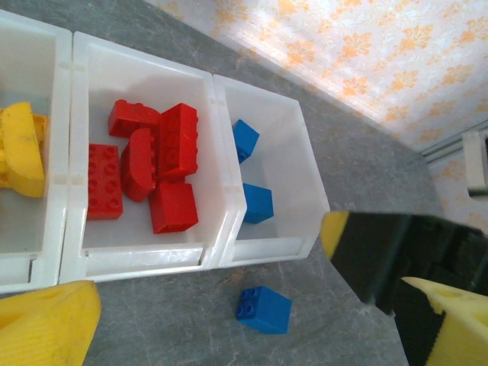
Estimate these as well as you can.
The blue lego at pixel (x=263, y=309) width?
5.2 cm.
